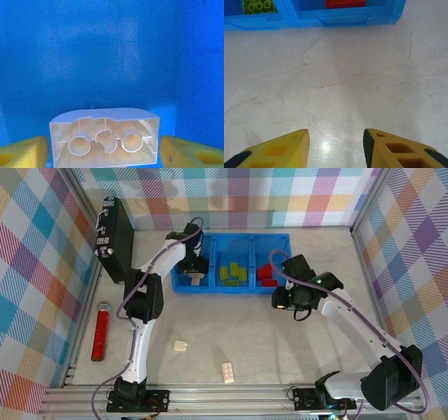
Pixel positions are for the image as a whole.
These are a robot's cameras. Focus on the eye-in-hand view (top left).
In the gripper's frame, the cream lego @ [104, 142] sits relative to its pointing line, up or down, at 1 mm up.
